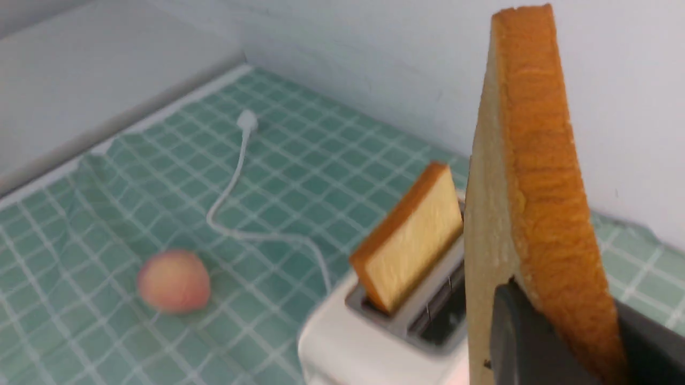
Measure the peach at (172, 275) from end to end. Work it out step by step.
Actual size ~ 7.2 cm
Edge pixels: (170, 250), (176, 313)
Apparent size = sqrt((176 - 170)**2 + (313 - 250)**2) = 63 px
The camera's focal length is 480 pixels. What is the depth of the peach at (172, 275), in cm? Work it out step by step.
Distance = focal length * actual size / apparent size = 480 * 7.2 / 63 = 54.9 cm
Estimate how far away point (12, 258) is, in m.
0.686
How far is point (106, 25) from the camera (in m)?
1.199
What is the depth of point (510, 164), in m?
0.094
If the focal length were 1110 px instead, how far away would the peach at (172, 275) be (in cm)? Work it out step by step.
Distance = focal length * actual size / apparent size = 1110 * 7.2 / 63 = 126.9 cm
